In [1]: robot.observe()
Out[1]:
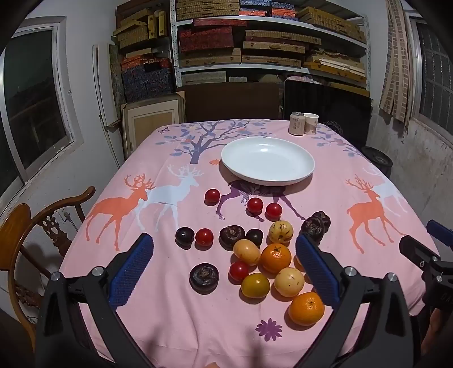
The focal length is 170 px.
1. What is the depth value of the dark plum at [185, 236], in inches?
10.7
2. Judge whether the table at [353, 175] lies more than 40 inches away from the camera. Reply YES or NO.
NO
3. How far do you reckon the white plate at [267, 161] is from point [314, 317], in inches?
16.1
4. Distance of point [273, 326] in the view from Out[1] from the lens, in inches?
6.4
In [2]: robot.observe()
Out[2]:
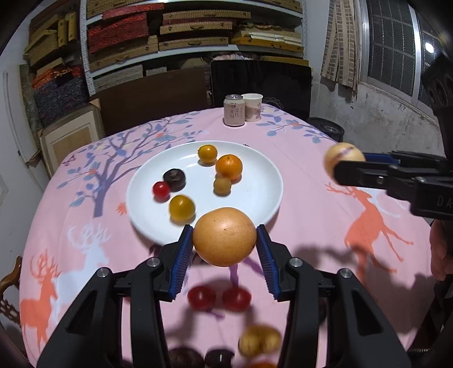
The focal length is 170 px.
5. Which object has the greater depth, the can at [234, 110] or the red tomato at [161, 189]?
can
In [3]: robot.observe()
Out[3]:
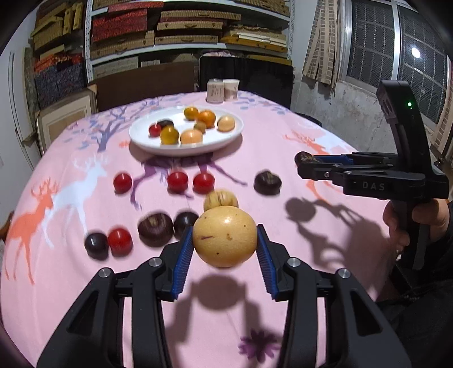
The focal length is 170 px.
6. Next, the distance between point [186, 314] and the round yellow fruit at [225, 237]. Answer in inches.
3.8
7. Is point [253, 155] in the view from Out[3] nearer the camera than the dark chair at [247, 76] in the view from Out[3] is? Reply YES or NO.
YES
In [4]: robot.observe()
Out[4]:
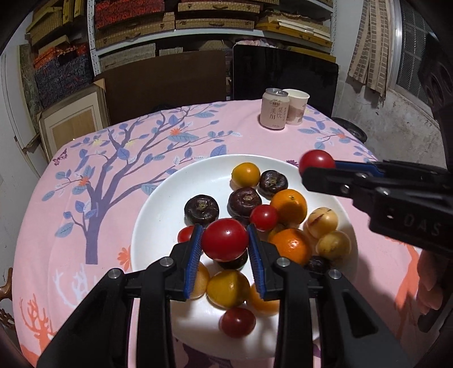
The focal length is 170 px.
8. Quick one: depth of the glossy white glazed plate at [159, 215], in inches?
7.7
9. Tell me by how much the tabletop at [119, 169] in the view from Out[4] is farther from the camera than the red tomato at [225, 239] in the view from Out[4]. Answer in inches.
7.1
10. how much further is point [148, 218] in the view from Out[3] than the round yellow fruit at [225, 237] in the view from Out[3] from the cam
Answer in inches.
3.4
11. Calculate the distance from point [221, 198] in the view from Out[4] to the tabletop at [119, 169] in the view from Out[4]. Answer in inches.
8.0
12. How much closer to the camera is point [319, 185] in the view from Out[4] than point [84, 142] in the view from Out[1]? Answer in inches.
36.9
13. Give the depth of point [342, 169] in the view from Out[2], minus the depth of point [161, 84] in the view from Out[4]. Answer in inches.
-32.9
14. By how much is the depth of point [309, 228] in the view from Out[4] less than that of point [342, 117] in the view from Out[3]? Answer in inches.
40.6
